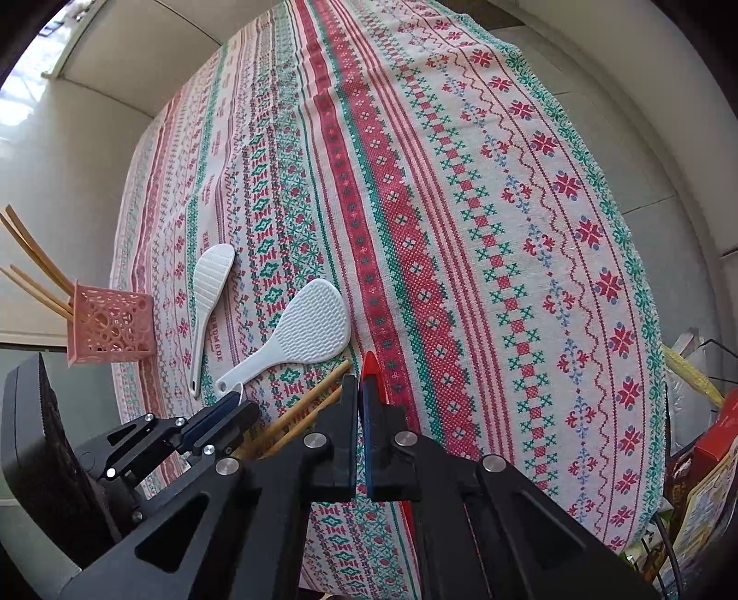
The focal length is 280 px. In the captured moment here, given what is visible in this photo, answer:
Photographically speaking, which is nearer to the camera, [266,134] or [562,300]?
[562,300]

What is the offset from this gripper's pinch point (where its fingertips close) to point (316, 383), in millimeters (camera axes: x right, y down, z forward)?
(-28, 7, 38)

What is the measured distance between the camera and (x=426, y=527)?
47 mm

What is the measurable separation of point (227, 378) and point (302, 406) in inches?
2.86

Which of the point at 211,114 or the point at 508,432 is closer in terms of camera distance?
the point at 508,432

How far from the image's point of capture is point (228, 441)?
14.3 centimetres

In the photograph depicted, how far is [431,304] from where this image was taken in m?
0.14

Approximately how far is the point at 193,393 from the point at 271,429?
0.10 m

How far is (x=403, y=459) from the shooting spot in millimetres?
75

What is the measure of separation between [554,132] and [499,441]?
0.589ft

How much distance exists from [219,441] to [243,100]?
0.34 metres

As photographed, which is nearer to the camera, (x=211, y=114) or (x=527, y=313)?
(x=527, y=313)

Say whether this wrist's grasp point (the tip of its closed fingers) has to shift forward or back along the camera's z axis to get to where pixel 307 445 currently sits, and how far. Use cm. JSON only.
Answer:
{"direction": "back", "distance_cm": 5.2}

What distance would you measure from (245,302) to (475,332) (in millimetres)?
155

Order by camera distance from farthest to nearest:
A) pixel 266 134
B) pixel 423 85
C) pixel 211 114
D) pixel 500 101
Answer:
pixel 211 114 > pixel 266 134 > pixel 423 85 > pixel 500 101

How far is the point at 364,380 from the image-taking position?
0.12 m

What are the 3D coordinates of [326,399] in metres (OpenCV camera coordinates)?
(-0.020, 0.052, 0.160)

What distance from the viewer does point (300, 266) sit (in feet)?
0.58

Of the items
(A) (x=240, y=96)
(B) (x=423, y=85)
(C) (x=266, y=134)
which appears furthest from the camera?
(A) (x=240, y=96)

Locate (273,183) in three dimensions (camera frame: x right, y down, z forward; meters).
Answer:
(-0.066, -0.097, 0.192)

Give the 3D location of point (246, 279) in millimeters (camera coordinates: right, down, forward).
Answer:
(-83, -24, 195)

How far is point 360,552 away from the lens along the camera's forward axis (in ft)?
0.48

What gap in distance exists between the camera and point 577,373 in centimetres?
10.9

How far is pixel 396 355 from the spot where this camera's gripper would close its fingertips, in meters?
0.03

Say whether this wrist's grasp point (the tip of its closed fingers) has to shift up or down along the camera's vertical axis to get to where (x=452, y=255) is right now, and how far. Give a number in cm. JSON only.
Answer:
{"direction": "up", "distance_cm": 6.6}

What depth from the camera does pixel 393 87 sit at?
156mm

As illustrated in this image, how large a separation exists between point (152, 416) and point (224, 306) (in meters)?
0.10
